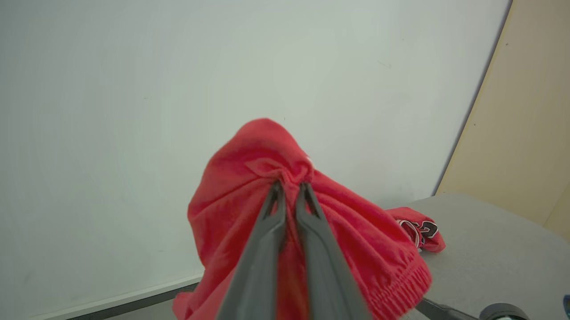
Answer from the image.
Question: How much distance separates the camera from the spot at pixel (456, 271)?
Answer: About 469 millimeters.

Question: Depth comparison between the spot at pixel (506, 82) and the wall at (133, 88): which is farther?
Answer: The spot at pixel (506, 82).

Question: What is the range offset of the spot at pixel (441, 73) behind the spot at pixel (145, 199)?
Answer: About 532 millimeters.

